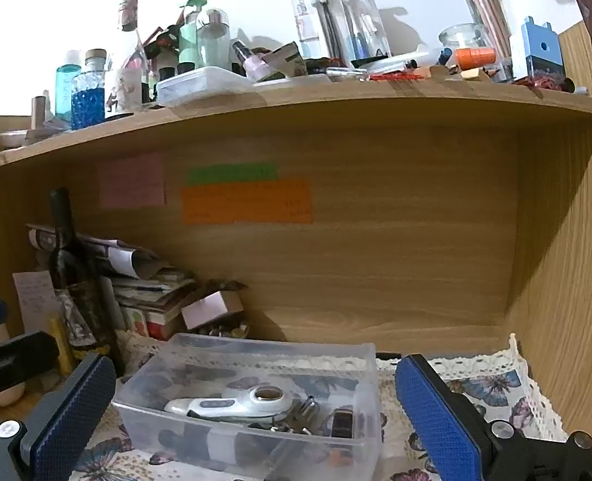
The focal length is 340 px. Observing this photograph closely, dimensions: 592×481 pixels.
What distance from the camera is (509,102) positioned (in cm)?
22.0

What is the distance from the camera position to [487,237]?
0.445 metres

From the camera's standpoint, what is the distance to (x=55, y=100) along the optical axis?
15.56 inches

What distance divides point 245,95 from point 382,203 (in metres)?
0.275

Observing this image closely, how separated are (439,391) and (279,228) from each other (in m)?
0.428

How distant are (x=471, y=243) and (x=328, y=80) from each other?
335mm

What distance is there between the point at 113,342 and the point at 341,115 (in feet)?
1.407

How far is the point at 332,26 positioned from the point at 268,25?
0.407ft

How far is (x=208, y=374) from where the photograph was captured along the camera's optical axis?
0.440 meters

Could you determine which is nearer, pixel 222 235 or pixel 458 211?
pixel 458 211

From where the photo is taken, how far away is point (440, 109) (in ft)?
0.921

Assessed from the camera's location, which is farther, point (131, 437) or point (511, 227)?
point (511, 227)

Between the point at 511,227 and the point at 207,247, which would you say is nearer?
the point at 511,227

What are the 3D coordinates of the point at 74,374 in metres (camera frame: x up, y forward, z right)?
(-0.041, 0.081, -0.067)

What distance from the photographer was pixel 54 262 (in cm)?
36.9

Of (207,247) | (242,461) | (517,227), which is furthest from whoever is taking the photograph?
(207,247)

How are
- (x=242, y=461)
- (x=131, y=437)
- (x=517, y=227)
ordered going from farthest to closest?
(x=517, y=227), (x=131, y=437), (x=242, y=461)

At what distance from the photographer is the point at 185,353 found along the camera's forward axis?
0.430 metres

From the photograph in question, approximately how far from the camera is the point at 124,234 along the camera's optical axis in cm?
55.4

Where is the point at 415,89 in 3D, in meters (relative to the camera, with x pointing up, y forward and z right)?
(0.117, 0.232, 0.095)

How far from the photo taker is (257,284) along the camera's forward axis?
528mm

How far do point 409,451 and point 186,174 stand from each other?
1.613 feet

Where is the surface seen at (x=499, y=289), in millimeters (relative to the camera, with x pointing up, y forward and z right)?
(-70, 455, 321)
